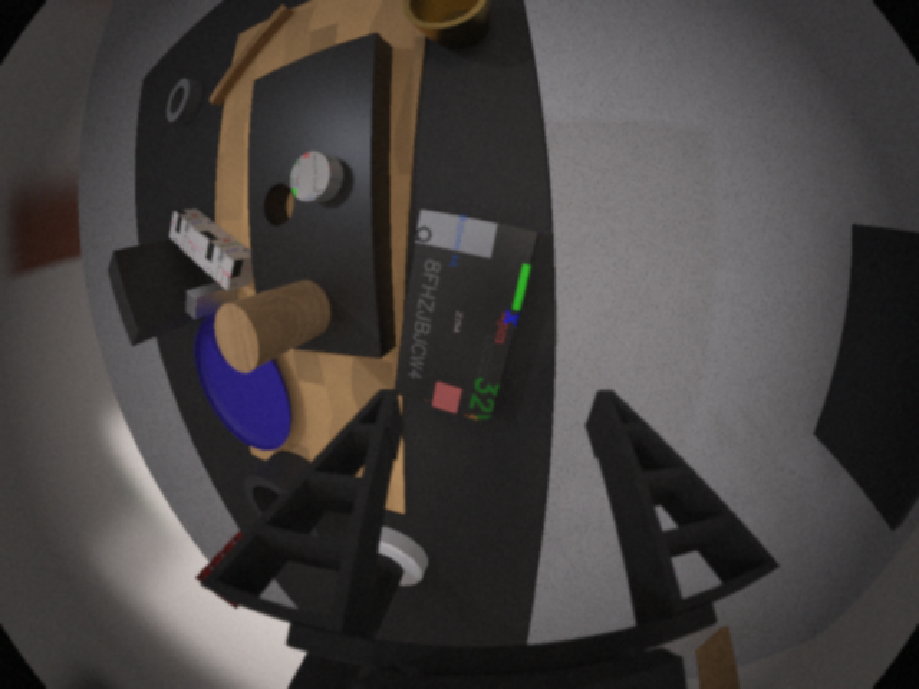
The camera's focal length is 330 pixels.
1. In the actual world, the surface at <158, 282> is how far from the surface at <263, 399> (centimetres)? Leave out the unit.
15.8
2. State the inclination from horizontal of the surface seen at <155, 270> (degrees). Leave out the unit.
90
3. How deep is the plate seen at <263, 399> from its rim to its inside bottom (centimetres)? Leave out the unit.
1.1
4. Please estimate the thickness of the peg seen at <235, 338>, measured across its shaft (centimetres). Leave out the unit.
3.9
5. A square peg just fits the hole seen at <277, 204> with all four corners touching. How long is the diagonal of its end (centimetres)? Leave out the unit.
3.1
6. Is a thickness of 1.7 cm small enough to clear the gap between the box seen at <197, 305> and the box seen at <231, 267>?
no
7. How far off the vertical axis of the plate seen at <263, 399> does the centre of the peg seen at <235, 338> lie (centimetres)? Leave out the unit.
15.3
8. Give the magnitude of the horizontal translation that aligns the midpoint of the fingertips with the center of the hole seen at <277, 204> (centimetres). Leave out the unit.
18.2
